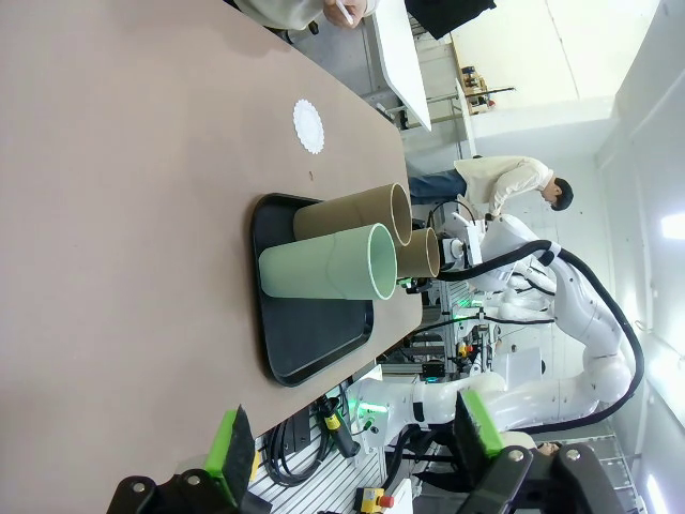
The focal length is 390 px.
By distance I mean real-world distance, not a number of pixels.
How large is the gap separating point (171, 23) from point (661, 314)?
370.1 centimetres

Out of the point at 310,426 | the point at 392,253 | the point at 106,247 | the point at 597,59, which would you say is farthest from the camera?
the point at 597,59

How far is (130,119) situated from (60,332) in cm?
20.9

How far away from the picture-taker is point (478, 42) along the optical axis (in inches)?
172.01

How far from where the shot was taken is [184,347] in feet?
1.203

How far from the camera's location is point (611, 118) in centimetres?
304.7

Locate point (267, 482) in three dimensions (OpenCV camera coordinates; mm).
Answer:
(-146, 425, 650)

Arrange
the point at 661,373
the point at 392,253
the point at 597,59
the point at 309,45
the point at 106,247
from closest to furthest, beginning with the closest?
the point at 106,247 → the point at 392,253 → the point at 309,45 → the point at 661,373 → the point at 597,59

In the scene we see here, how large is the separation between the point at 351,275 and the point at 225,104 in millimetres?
270

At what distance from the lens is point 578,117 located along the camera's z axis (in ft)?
10.485

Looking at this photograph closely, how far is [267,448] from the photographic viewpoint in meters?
0.662

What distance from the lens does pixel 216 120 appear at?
434mm

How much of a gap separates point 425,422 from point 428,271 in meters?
0.516

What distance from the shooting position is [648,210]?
9.149 ft

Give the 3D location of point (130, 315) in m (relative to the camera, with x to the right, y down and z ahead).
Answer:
(-0.193, 0.050, 0.313)

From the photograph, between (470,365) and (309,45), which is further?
(470,365)

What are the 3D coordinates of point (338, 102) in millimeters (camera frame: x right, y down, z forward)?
(-9, -325, 756)

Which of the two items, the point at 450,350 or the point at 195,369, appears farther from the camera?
the point at 450,350

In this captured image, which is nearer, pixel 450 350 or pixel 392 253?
pixel 392 253

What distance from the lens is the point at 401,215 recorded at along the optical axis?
1.807 ft

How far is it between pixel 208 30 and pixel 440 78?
422.5 centimetres

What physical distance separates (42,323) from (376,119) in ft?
2.911

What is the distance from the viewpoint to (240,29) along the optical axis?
18.93 inches
